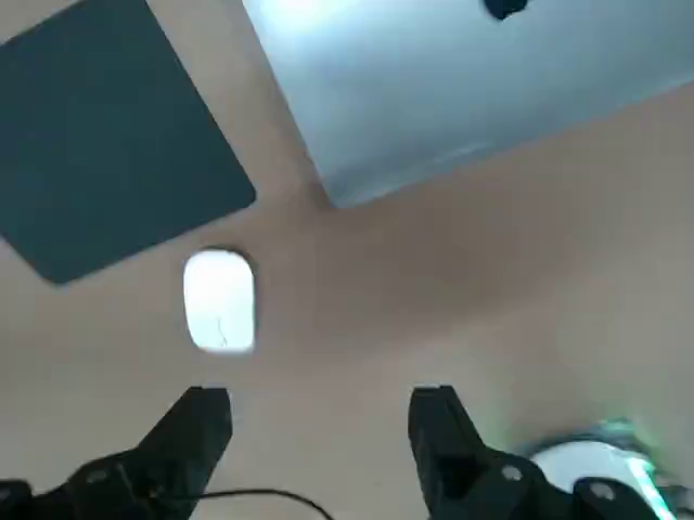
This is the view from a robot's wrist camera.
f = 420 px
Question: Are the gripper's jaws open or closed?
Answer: They are open, with a wide gap between them.

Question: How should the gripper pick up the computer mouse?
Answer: Grip it gently across its two long sides and lift it straight up.

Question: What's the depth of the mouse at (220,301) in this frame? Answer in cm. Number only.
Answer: 37

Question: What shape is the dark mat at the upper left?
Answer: It looks rectangular with rounded corners, though part of it is out of view.

